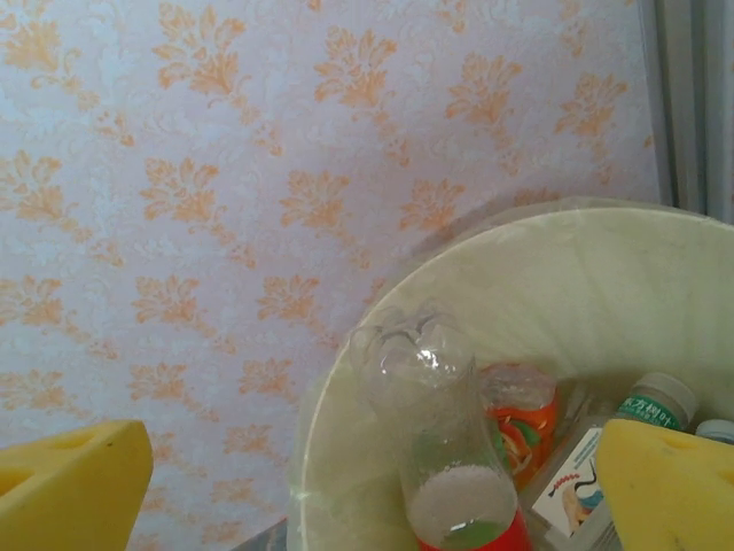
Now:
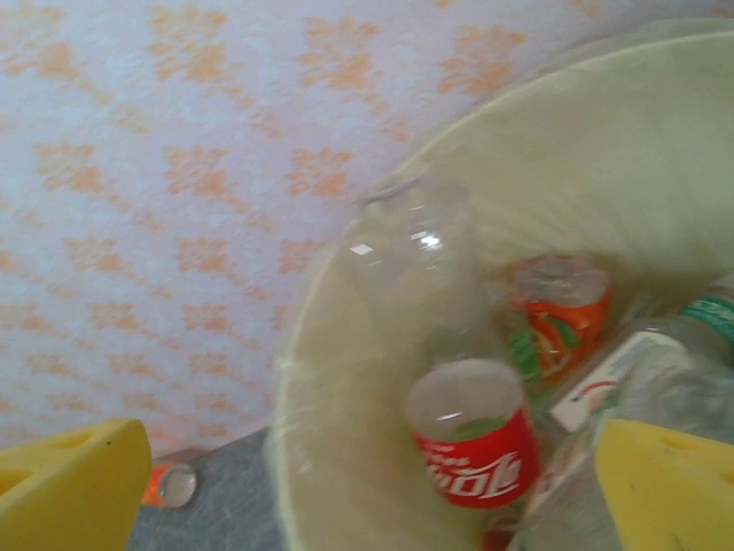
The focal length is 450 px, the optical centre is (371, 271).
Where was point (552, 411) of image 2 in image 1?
[533, 507]
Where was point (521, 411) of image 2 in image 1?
[518, 513]
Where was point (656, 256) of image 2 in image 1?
[585, 359]
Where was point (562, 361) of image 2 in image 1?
[526, 459]
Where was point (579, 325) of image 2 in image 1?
[539, 425]
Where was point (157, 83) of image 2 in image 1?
[143, 222]
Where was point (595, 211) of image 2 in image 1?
[536, 326]
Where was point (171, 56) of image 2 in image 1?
[162, 200]
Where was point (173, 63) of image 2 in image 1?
[163, 206]
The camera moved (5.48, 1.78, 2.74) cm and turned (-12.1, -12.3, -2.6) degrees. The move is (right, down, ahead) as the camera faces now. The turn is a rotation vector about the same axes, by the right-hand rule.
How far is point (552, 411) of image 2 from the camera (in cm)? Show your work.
Same point in image 1: (533, 507)
Lens distortion: small
Without the rotation = (533, 507) rotated by (12.1, 12.3, 2.6) degrees = (623, 422)
Shift in x = 623 - 552 = 71 px
Pixels from centre = 623 - 371 = 252 px
Depth = (focal length * move right - pixels from centre * move ahead) / shift = (450 * 5.48 - 252 * 2.74) / 71 = (2466 - 690.48) / 71 = 1775.52 / 71 = 25.0 cm
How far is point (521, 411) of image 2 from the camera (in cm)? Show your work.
Same point in image 1: (518, 513)
Lens distortion: small
Without the rotation = (518, 513) rotated by (12.1, 12.3, 2.6) degrees = (606, 426)
Shift in x = 606 - 521 = 85 px
Pixels from centre = 606 - 371 = 235 px
Depth = (focal length * move right - pixels from centre * move ahead) / shift = (450 * 5.48 - 235 * 2.74) / 85 = (2466 - 643.9) / 85 = 1822.1 / 85 = 21.4 cm
